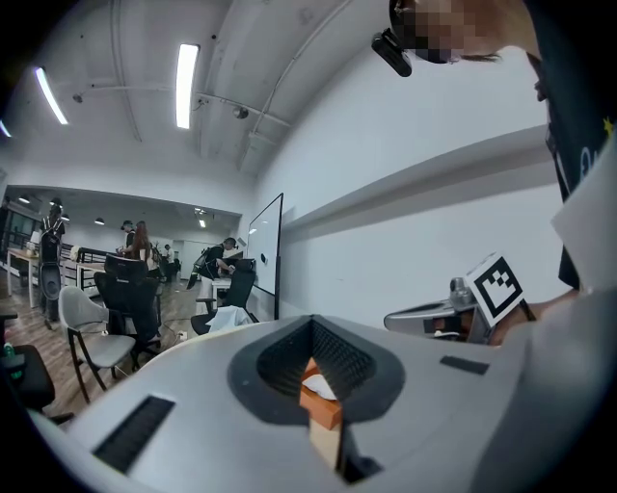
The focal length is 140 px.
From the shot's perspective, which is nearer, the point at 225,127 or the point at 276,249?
the point at 276,249

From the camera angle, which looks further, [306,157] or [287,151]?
[287,151]

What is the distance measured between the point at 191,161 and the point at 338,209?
120.79 inches

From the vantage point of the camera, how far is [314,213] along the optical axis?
1.098 m

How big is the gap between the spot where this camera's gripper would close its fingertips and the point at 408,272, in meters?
0.702

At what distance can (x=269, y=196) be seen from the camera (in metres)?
1.849

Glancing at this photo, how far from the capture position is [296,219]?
123.9 centimetres

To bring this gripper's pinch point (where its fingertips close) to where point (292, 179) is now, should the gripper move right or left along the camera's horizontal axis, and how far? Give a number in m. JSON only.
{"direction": "left", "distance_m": 0.168}

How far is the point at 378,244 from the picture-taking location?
767 millimetres

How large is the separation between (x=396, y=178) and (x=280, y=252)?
5.079ft

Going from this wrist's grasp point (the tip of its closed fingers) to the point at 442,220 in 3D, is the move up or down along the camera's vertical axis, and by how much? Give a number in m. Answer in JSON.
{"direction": "up", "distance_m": 0.166}

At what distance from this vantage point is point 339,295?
998 mm

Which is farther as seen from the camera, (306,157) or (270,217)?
(270,217)

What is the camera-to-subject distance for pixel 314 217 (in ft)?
3.909

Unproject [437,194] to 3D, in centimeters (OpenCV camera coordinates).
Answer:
(57.1, -23.2, 50.6)

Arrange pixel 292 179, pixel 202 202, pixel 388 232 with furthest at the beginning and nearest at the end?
pixel 202 202
pixel 292 179
pixel 388 232

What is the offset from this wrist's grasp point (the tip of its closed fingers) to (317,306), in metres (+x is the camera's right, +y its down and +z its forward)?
(0.064, 0.465, 1.088)

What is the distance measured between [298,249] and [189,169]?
272.9cm

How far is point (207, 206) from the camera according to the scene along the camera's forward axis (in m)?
2.394

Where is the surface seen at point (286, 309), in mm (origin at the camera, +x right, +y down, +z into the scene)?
(-275, 771, 1685)

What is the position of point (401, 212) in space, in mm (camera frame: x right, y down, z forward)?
(467, -175, 656)

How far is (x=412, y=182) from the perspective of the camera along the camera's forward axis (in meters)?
0.600

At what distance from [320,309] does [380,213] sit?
0.885 m

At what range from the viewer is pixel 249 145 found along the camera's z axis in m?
2.209

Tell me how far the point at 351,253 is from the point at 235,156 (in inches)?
124.26

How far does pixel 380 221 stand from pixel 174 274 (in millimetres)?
4698

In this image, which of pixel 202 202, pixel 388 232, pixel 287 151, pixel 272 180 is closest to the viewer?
pixel 388 232
